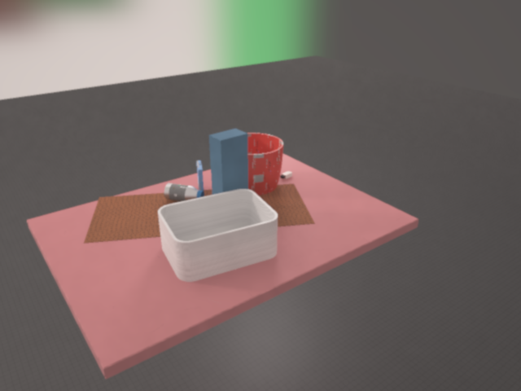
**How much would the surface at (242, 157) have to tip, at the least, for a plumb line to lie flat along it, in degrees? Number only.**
0

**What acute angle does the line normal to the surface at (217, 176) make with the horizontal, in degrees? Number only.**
0

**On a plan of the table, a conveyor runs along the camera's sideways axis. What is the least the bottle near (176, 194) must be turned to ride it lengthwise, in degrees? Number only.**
16

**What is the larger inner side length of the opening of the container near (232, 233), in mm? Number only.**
242

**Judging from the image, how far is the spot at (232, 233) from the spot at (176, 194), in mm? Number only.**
379

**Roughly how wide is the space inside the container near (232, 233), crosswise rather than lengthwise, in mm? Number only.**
175

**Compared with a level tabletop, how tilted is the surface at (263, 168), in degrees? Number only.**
87

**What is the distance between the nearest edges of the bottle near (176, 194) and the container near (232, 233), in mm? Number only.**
143

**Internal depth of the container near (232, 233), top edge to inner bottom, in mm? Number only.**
98

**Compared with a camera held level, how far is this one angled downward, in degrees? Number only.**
27

